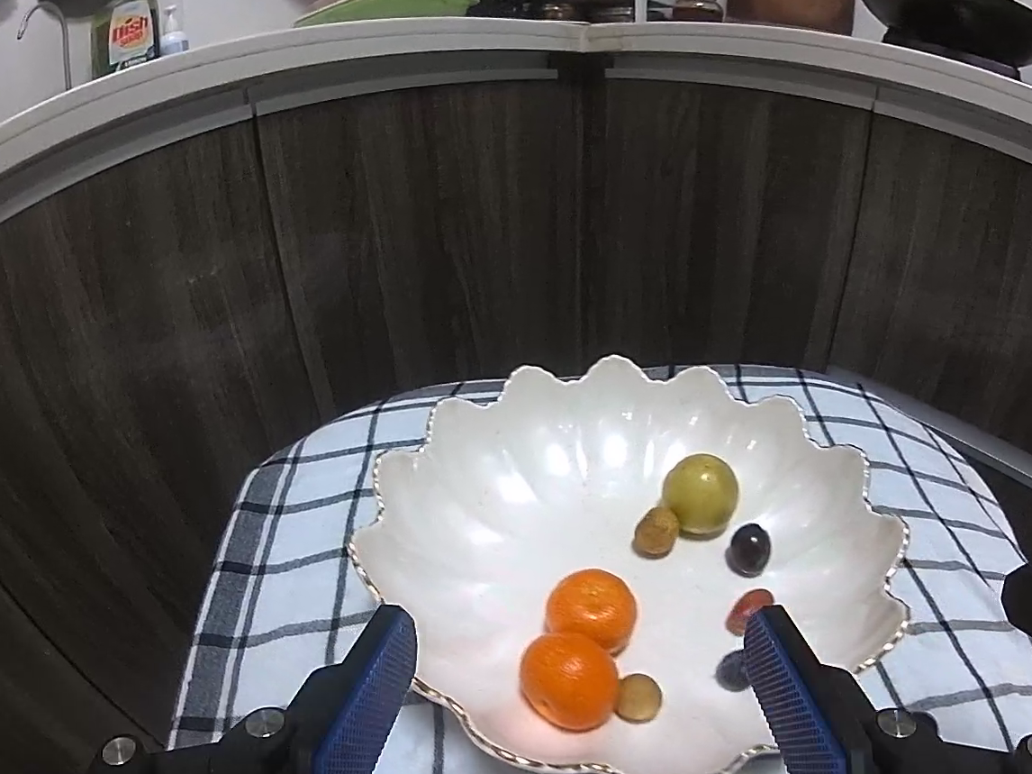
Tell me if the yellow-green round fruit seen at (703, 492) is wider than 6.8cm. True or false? False.
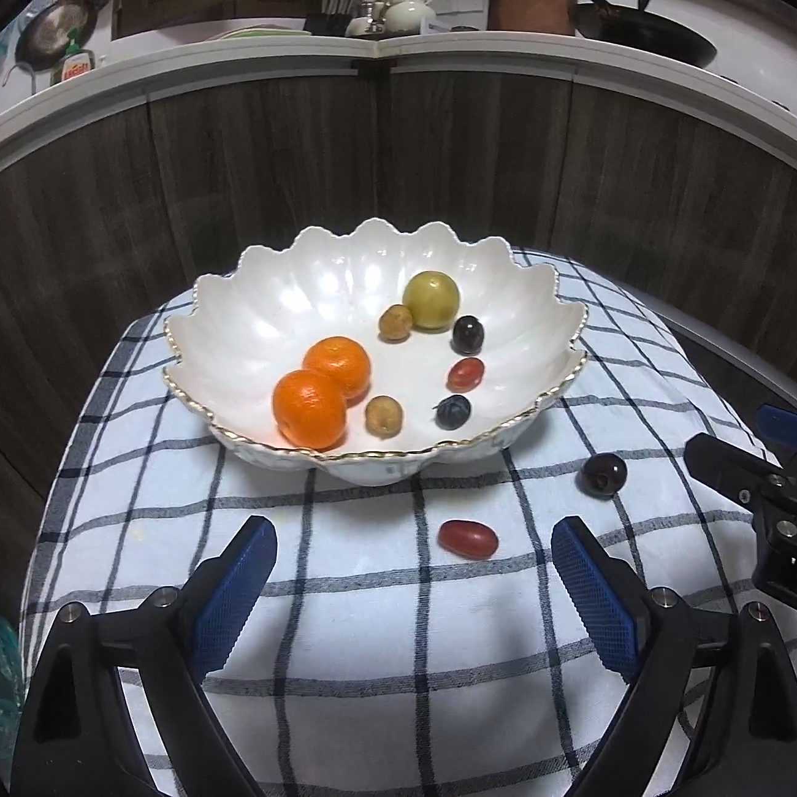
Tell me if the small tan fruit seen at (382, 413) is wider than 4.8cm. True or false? False.
